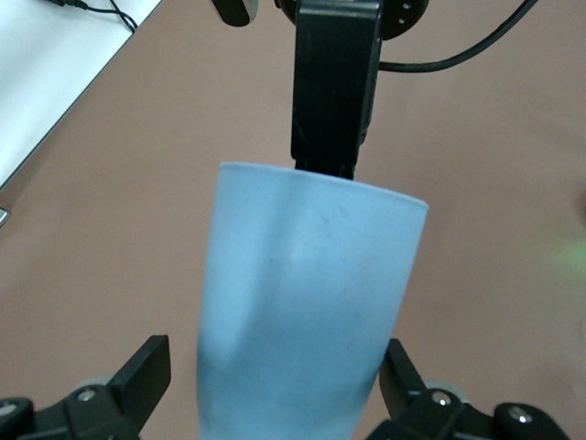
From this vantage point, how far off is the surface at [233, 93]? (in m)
0.659 m
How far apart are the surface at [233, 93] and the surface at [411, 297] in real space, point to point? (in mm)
481 mm
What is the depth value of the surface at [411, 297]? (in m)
0.580 m
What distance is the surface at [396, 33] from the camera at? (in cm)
21.2 cm
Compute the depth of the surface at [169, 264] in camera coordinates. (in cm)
55.3 cm
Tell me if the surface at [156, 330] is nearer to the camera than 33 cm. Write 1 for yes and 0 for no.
0
